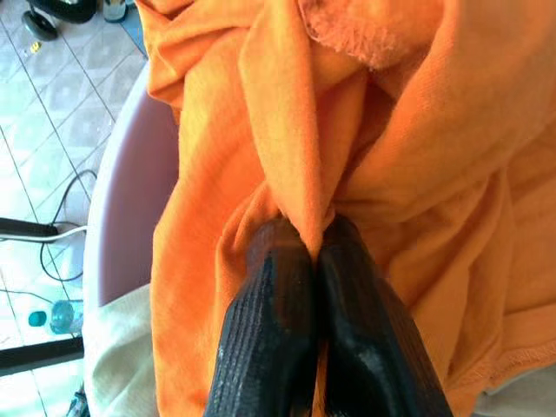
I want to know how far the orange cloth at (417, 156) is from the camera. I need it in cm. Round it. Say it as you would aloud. Seven centimetres.
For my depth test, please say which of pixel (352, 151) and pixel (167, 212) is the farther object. Pixel (167, 212).
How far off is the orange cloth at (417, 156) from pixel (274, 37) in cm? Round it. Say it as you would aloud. Four centimetres.
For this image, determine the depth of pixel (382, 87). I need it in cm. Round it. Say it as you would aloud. Seven centimetres.
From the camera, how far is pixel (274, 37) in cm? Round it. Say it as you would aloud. Seven centimetres.
